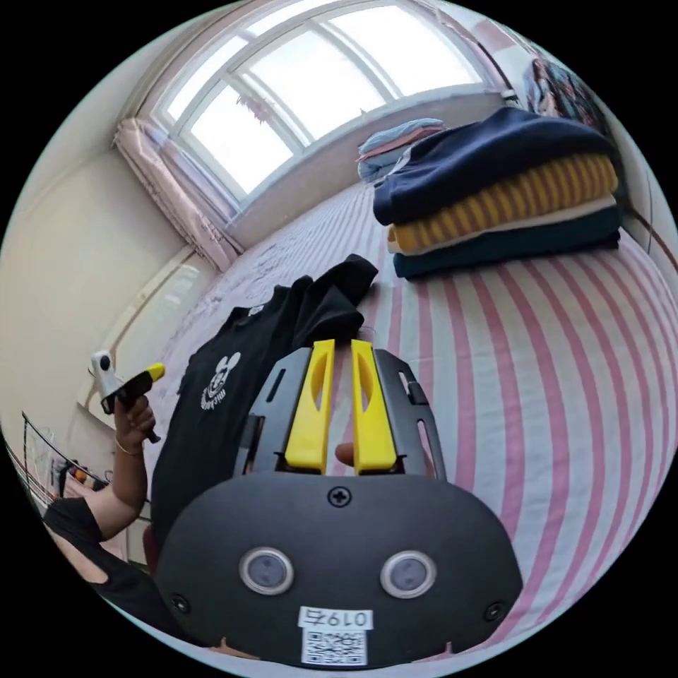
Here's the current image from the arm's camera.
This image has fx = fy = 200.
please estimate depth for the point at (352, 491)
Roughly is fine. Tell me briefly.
The estimated depth of the point at (352, 491) from the camera is 5 centimetres.
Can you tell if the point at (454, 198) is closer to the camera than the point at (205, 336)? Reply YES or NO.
YES
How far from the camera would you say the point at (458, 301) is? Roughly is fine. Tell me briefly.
The point at (458, 301) has a depth from the camera of 19 centimetres.
